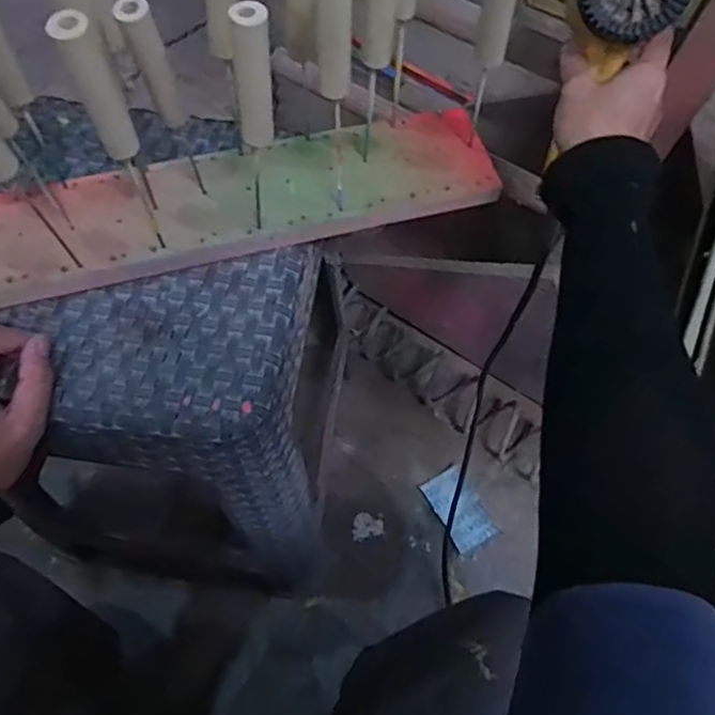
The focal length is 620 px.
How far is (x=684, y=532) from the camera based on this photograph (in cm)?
30.4

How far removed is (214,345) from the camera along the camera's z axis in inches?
16.90

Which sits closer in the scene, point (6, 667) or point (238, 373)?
point (238, 373)

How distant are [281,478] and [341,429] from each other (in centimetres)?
42.9

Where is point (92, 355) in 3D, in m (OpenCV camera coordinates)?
(-0.180, -0.002, 0.422)

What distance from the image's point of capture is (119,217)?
44.9 centimetres

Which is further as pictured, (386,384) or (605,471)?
(386,384)

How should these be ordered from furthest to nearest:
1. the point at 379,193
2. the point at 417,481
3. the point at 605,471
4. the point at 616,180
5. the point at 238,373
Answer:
the point at 417,481, the point at 379,193, the point at 238,373, the point at 616,180, the point at 605,471

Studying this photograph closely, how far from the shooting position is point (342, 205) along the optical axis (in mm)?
460

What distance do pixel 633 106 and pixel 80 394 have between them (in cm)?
41.1

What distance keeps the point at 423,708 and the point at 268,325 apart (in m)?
0.31

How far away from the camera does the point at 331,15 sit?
0.32m

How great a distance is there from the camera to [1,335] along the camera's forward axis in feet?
1.28

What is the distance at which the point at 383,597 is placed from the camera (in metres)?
0.82

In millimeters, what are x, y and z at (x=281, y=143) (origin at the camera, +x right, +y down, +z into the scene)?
(-60, -169, 486)

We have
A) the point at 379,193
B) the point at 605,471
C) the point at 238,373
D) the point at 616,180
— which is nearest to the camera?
the point at 605,471

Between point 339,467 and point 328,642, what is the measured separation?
0.23 metres

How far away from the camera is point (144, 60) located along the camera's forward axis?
331mm

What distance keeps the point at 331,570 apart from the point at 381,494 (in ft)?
0.40

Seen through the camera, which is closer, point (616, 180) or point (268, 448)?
point (616, 180)

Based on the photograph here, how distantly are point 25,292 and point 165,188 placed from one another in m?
0.12

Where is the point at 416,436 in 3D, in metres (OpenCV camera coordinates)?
(0.085, 0.115, 0.911)

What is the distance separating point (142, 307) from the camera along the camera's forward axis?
1.453 ft
